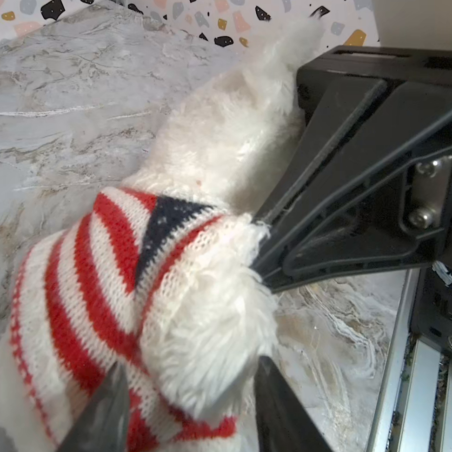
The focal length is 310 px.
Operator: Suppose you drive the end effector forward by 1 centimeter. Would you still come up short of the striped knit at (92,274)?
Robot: Yep.
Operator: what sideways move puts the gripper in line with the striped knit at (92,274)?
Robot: Left by 3.3 centimeters.
